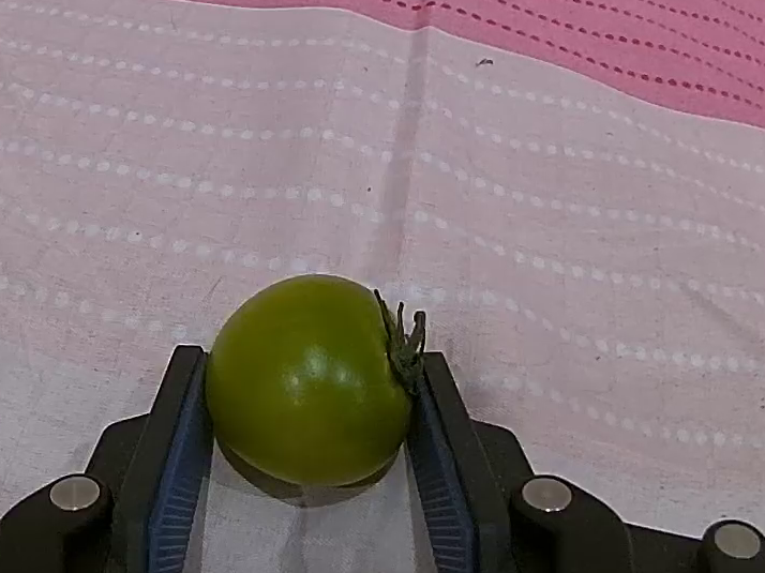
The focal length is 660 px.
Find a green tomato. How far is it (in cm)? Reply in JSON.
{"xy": [306, 381], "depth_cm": 9.3}
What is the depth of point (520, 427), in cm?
12.4
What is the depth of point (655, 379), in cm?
13.2
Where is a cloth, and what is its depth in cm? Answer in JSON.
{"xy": [631, 222], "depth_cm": 16.2}
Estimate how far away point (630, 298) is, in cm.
14.7
